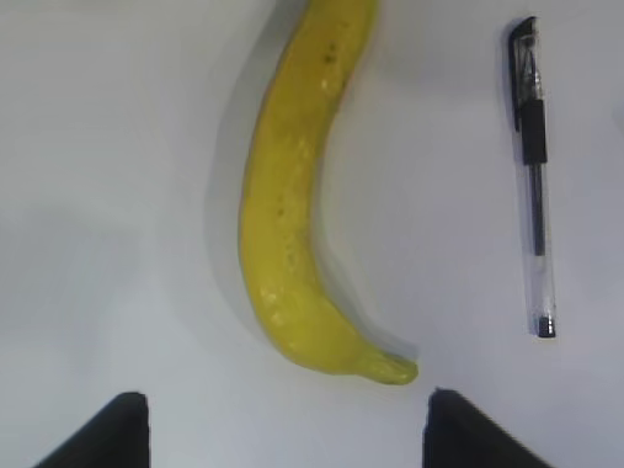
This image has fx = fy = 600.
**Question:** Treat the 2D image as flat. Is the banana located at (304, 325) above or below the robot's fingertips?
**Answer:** In the 2D image, the banana located at (304, 325) is above the robot's fingertips.

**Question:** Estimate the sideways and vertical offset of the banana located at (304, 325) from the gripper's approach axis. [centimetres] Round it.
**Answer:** Move 1 cm to the right and 5 cm down.

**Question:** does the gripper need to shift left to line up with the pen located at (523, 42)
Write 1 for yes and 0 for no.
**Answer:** 0

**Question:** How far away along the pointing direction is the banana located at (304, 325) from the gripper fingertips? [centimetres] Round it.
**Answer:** The banana located at (304, 325) is 14 cm ahead.

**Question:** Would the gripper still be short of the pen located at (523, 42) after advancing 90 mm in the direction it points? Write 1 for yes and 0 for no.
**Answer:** 1

